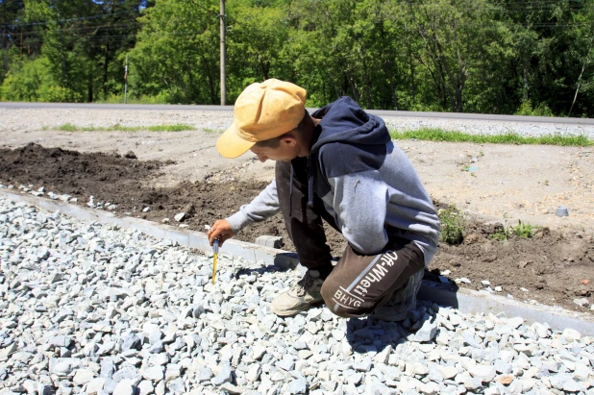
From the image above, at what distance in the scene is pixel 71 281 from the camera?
12.2 ft

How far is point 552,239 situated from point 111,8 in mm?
53631

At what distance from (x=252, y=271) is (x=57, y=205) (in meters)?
2.83

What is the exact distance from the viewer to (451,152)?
26.4 ft

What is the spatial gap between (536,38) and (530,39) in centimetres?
62

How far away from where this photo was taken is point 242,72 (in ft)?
116

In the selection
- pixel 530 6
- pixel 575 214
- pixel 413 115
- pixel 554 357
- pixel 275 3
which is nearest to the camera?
pixel 554 357

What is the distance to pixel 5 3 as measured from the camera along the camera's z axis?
5572 centimetres

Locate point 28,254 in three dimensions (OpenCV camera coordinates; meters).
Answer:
(-2.18, 0.46, 4.23)

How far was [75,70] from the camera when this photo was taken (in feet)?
137

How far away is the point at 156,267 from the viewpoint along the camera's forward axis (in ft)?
12.8

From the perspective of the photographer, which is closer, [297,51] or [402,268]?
[402,268]

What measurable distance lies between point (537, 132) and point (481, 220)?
6.61 meters

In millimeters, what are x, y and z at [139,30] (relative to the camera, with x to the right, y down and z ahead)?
(-14370, -15293, 47562)

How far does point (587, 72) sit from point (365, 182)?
27.5 meters

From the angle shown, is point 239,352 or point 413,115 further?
point 413,115

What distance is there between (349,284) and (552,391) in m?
1.03

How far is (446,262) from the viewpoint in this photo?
3.77 meters

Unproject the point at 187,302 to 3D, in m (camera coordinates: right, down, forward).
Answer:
(-0.69, 0.66, 3.29)

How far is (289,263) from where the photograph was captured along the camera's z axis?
12.4 ft

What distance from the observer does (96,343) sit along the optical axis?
2.87 meters

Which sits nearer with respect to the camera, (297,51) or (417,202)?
(417,202)

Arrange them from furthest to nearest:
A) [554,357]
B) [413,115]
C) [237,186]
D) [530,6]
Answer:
[530,6]
[413,115]
[237,186]
[554,357]
